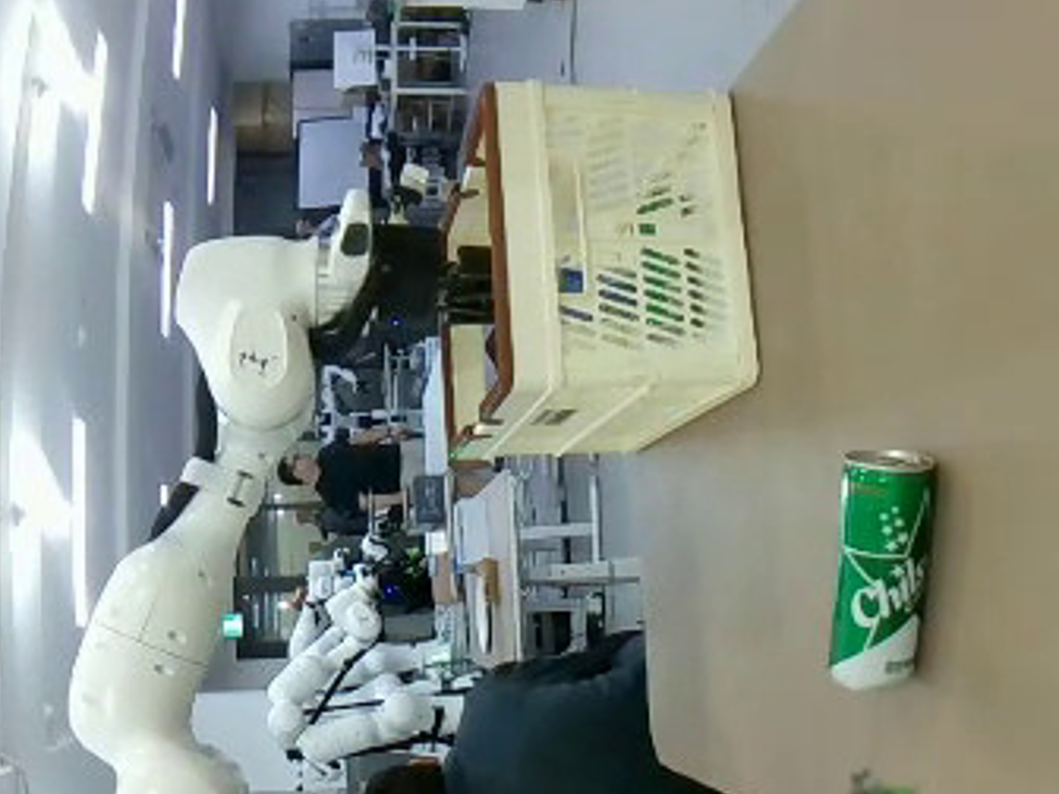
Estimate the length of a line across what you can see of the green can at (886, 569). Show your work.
Actual size ≈ 4.9 cm
Edges: (839, 566), (924, 573)
Size in pixels = √((924 − 839)² + (573 − 566)²) = 85 px
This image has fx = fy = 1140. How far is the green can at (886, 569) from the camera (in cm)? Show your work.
Depth = focal length × actual size ÷ size in pixels = 1140 × 4.9 ÷ 85 = 65.7 cm
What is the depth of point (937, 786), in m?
0.633
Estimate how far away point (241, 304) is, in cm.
93.8
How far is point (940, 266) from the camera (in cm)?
60.3
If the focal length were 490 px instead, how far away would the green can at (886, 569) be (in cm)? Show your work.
Depth = focal length × actual size ÷ size in pixels = 490 × 4.9 ÷ 85 = 28.2 cm
